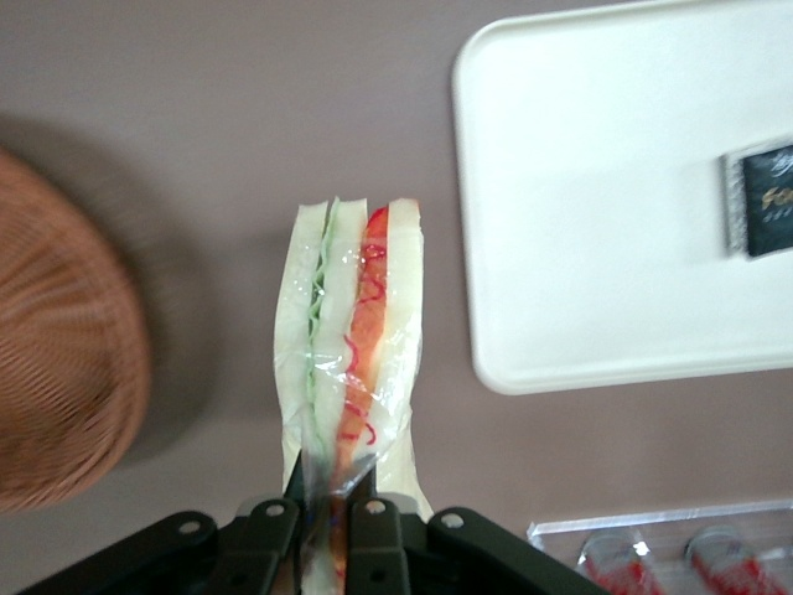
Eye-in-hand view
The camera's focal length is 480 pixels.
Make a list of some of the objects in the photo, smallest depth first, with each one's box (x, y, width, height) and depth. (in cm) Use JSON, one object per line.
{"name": "black packet", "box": [722, 138, 71, 120], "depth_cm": 31.3}
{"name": "white tray", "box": [455, 0, 338, 394], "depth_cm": 33.3}
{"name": "brown wicker basket", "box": [0, 150, 151, 362], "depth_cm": 37.4}
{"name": "red and clear jar", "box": [685, 527, 104, 68], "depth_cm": 42.7}
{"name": "red and clear jar", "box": [581, 531, 83, 64], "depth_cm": 43.5}

